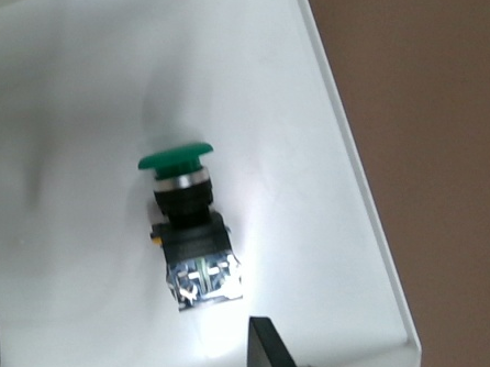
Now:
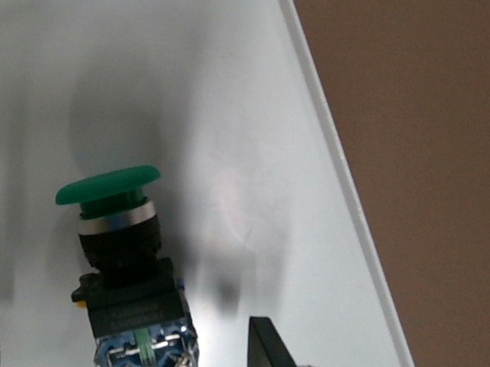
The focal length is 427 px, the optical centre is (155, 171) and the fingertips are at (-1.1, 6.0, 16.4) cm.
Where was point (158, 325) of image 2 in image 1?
[212, 256]
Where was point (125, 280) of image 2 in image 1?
[189, 224]
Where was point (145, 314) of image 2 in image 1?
[203, 248]
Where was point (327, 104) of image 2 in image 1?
[339, 95]
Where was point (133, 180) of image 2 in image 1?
[193, 153]
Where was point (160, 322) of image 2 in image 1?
[214, 253]
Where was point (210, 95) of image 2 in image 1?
[249, 90]
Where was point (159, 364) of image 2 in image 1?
[213, 284]
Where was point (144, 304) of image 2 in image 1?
[202, 241]
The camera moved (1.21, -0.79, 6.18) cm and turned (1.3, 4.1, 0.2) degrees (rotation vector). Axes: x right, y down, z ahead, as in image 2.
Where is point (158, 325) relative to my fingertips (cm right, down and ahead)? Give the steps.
Match in image 1: (212, 256)
Lens distortion: small
Corrected for the turn = (212, 256) rotated by (-1.3, -4.1, -0.2) degrees = (182, 265)
Parallax in y = 265 - 325 = -60 px
Pixels from centre = 265 - 171 = 94 px
Depth = (focal length * move down - pixels from centre * move ahead) / parallax = (427 * (-0.79) - 94 * 6.18) / (-60) = (-337.33 - 580.92) / (-60) = -918.25 / (-60) = 15.3 cm
Right of the camera = (x - centre x) * depth / focal length = (158 - 155) * 15.3 / 427 = 0.1 cm
Down from the camera = (y - centre y) * depth / focal length = (325 - 171) * 15.3 / 427 = 5.5 cm
From the fingertips = (right, down, depth) - fingertips = (0.1, 5.5, 15.3) - (-1.1, 6.0, 16.4) = (1.2, -0.5, -1.1) cm
If I closed now, would that point be between the fingertips? yes
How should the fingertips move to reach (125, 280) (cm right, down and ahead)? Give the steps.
Match in image 1: (189, 224)
Lens distortion: small
Corrected for the turn = (189, 224) rotated by (-1.3, -4.1, -0.2) degrees = (159, 234)
Parallax in y = 234 - 280 = -46 px
Pixels from centre = 234 - 171 = 63 px
Depth = (focal length * move down - pixels from centre * move ahead) / parallax = (427 * (-0.79) - 63 * 6.18) / (-46) = (-337.33 - 389.34) / (-46) = -726.67 / (-46) = 15.8 cm
Right of the camera = (x - centre x) * depth / focal length = (125 - 155) * 15.8 / 427 = -1.1 cm
Down from the camera = (y - centre y) * depth / focal length = (280 - 171) * 15.8 / 427 = 4.0 cm
From the fingertips = (right, down, depth) - fingertips = (-1.1, 4.0, 15.8) - (-1.1, 6.0, 16.4) = (0.0, -2.0, -0.6) cm
If I closed now, would that point be between the fingertips? no
